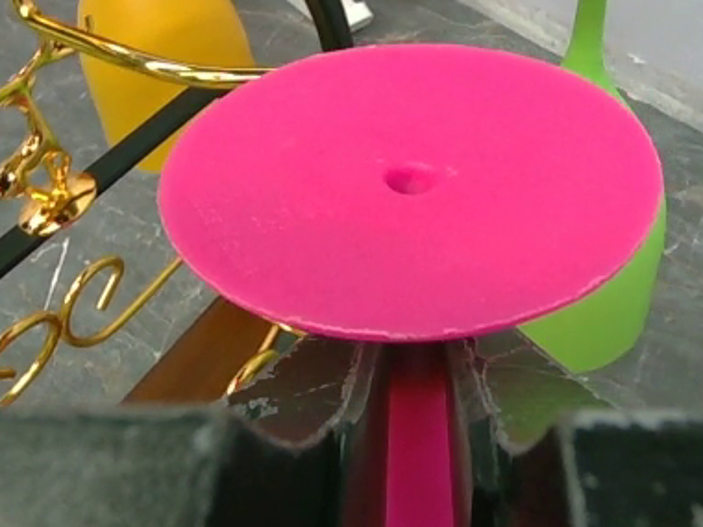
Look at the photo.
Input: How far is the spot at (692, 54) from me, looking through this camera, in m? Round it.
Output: Roughly 0.45 m
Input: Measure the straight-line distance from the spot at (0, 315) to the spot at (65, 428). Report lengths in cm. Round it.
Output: Roughly 45 cm
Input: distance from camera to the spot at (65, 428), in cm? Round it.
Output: Roughly 4 cm
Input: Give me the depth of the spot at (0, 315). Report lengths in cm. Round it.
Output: Roughly 45 cm
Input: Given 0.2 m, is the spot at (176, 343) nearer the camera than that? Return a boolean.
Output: False
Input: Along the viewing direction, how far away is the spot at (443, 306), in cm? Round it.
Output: Roughly 9 cm
